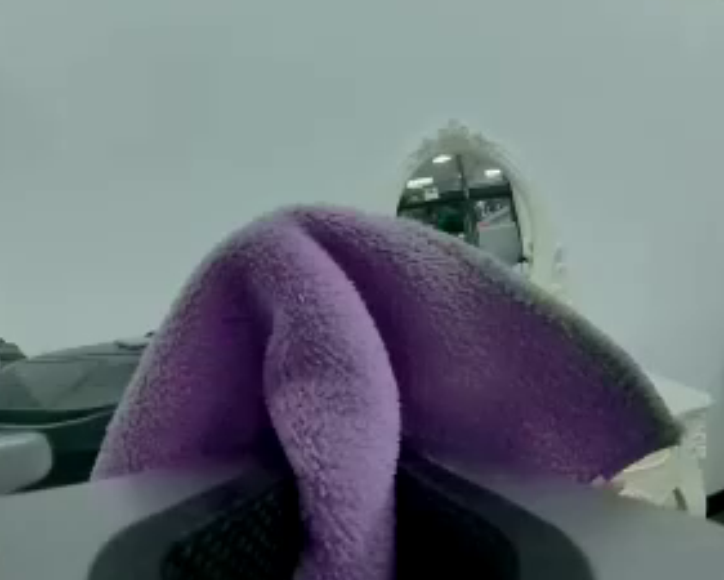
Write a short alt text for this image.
A fuzzy purple cloth is held up by a gripper in front of a plain wall and an ornate mirror.
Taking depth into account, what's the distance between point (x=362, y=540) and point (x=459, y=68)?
roughly 142.1 centimetres
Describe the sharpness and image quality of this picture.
Soft and slightly blurry, with low detail.
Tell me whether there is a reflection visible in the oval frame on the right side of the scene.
Yes, there is.
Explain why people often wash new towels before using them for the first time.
Washing removes leftover finishes and loose lint, which helps the towels absorb water better.
